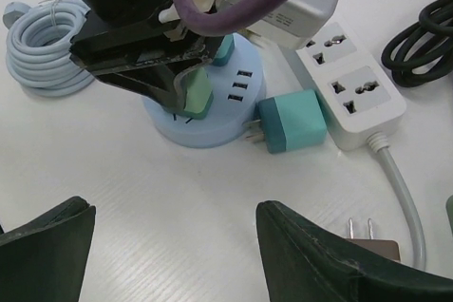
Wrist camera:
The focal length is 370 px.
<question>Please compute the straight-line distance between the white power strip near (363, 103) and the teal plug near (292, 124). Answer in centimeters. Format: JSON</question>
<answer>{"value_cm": 5.2}</answer>
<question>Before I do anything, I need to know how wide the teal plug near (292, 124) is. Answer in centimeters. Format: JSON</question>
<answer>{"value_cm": 4.7}</answer>
